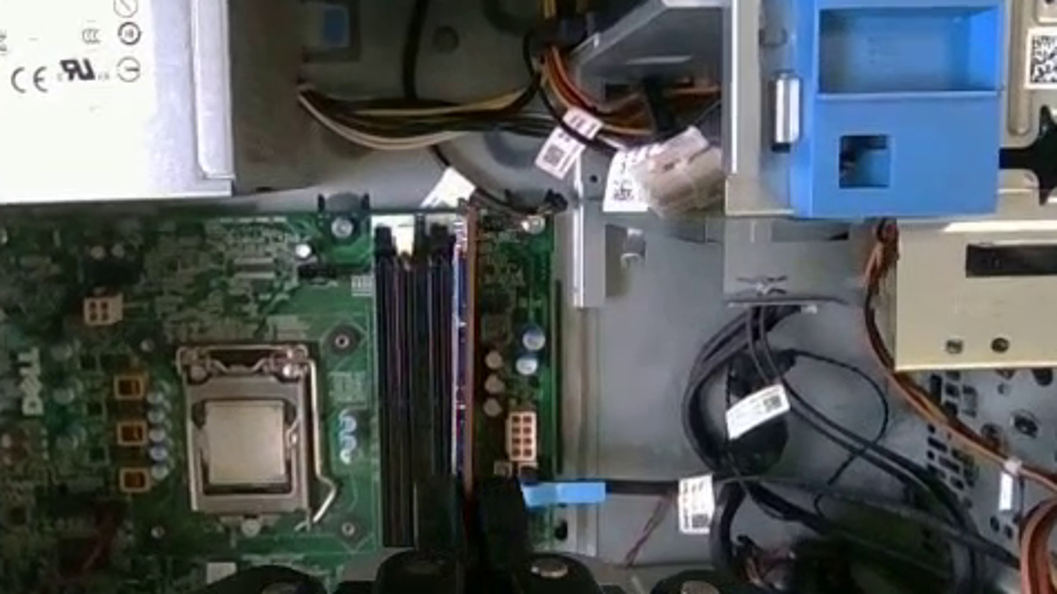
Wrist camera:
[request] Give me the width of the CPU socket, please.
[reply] 4.8 centimeters
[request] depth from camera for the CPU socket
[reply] 33.5 centimeters
